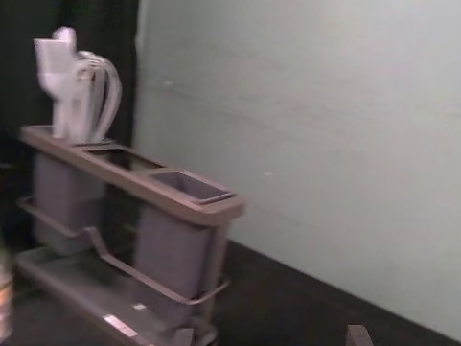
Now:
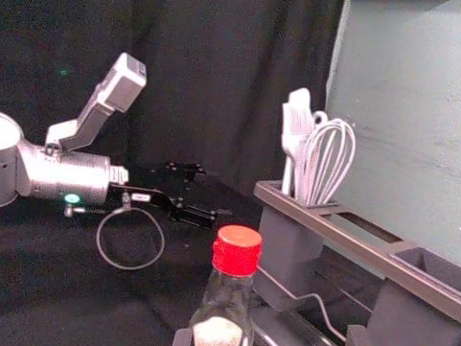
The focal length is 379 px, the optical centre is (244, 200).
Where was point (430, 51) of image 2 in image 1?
[227, 10]
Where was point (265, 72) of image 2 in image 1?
[66, 24]
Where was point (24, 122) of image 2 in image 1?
out of view
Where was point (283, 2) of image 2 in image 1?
out of view
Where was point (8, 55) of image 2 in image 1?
out of view
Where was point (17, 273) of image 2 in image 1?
out of view
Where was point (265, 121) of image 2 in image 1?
hidden
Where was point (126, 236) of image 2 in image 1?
out of view
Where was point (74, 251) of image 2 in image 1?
out of view
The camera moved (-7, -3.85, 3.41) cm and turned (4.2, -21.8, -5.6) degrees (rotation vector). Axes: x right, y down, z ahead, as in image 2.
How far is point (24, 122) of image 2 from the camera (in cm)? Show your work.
Match in image 1: out of view, so can't triangulate
Estimated depth ≈ 75.3 cm
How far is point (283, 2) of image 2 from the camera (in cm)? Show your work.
Match in image 1: out of view, so can't triangulate
Estimated depth ≈ 87.9 cm
